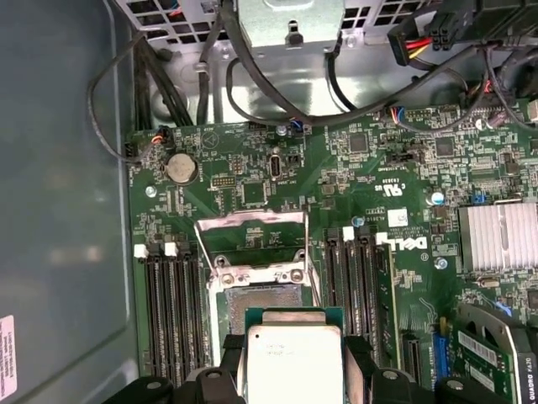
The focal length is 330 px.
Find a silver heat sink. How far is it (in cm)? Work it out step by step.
Pixel: (497, 235)
Opposite edges: (498, 206), (501, 269)
Size in pixels = √((501 − 498)² + (269 − 206)²) = 63 px
Actual size ≈ 4.2 cm
Distance from the camera = focal length × actual size / size in pixels = 330 × 4.2 / 63 = 22.0 cm
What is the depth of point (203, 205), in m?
0.23
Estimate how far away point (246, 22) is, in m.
0.15
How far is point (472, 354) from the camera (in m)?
0.18
